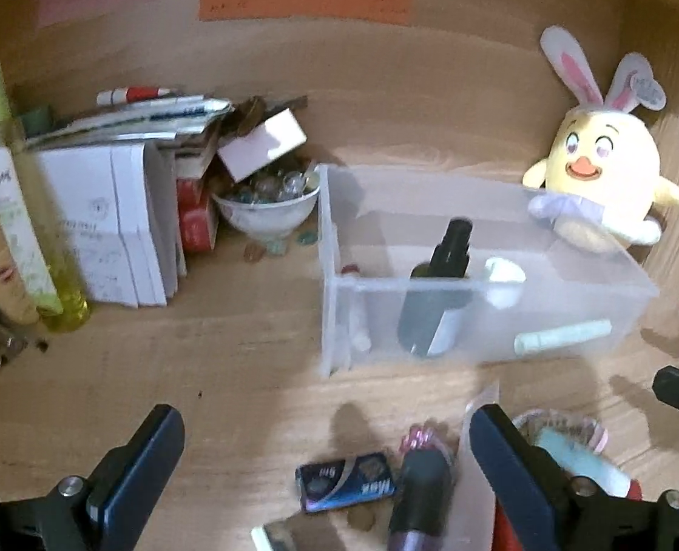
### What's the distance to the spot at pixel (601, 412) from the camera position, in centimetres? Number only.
20.7

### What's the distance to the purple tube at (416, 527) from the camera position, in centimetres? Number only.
13.3

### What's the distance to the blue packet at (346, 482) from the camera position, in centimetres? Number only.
16.5

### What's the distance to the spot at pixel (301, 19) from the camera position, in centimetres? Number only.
29.8

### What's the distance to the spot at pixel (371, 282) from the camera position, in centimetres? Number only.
18.7

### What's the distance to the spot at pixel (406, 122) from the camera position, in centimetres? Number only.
38.3

